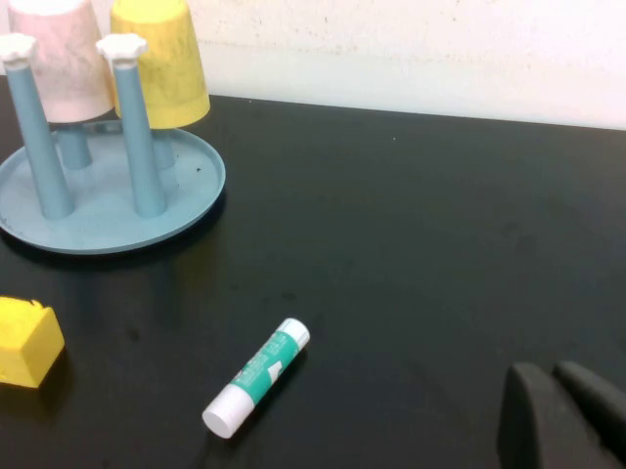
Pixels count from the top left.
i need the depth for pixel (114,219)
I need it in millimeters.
In camera coordinates, pixel (114,219) has a depth of 478 millimeters.
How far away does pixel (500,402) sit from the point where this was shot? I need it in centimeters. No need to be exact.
The distance between the lens and pixel (500,402) is 36 centimeters.
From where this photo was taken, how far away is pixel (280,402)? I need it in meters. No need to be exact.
The depth of pixel (280,402) is 0.35 meters.
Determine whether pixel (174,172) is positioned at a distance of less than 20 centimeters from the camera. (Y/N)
N
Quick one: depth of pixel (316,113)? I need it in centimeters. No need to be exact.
The depth of pixel (316,113) is 62 centimeters.
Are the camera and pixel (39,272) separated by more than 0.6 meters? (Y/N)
N
